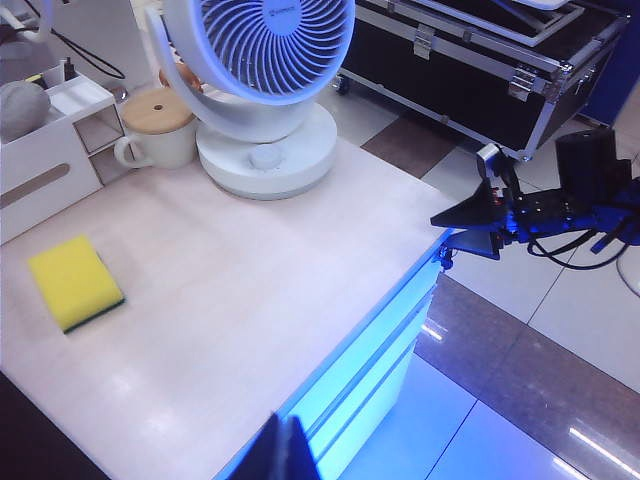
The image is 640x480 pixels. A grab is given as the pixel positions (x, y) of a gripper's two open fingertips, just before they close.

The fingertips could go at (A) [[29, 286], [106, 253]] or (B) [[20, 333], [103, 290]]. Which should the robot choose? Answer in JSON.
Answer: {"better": "A", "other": "finger_hits_object"}

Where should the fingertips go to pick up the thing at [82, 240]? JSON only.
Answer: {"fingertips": [[38, 305], [116, 267]]}

